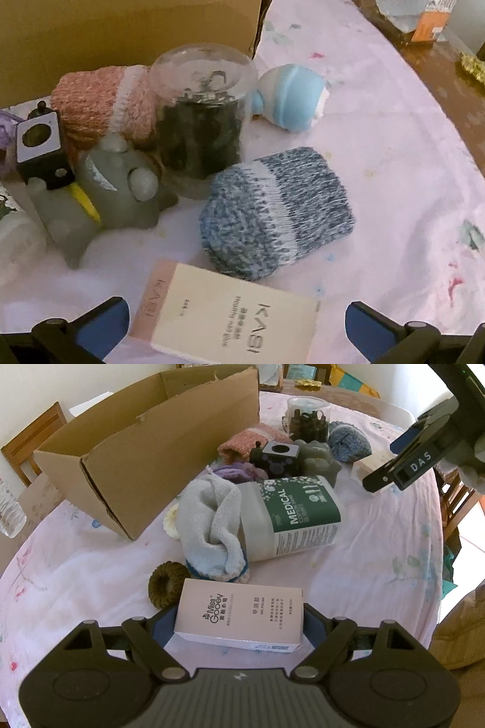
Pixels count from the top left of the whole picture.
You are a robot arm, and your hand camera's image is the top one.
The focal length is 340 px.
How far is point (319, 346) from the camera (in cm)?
16.2
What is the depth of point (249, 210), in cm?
14.8
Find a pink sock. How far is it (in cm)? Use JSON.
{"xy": [104, 102], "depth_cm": 18.8}
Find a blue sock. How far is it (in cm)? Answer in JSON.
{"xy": [276, 212], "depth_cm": 15.2}
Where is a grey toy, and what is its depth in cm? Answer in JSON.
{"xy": [109, 194], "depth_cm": 15.3}
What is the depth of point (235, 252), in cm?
15.1
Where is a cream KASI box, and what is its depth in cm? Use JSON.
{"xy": [231, 321], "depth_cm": 14.0}
